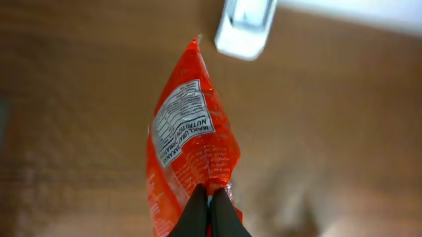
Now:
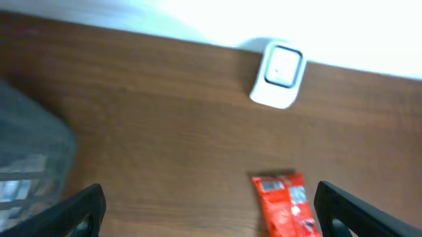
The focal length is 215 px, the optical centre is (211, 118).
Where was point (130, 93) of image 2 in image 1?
[69, 43]
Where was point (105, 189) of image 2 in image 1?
[52, 158]
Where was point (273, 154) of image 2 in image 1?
[241, 107]
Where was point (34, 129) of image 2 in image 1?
out of view
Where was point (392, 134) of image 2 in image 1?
[361, 82]
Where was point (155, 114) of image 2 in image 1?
[104, 69]
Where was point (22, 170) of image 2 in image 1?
out of view
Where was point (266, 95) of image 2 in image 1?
[231, 41]
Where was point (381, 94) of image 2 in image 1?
[354, 39]
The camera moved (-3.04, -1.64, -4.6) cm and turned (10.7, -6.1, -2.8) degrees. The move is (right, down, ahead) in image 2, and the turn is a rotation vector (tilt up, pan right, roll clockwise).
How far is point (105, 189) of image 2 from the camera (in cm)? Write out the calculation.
Match in image 1: (52, 158)
Lens distortion: small
Corrected for the turn = (52, 158) rotated by (-10.7, 6.1, 2.8) degrees = (76, 190)
Disparity in x = 76 - 105 = -29 px
Pixels from centre = 76 - 211 = -135 px
Depth = (focal length · move right - pixels from centre · move ahead) / disparity = (215 · (-3.04) - (-135) · (-4.6)) / (-29) = (-653.6 - 621) / (-29) = -1274.6 / (-29) = 44.0 cm
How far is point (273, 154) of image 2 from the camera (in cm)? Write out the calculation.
Match in image 1: (241, 107)
Lens distortion: small
Corrected for the turn = (241, 107) rotated by (-10.7, 6.1, 2.8) degrees = (265, 150)
Disparity in x = 265 - 273 = -8 px, too small to triangulate
Depth by eye ≈ 48.6 cm
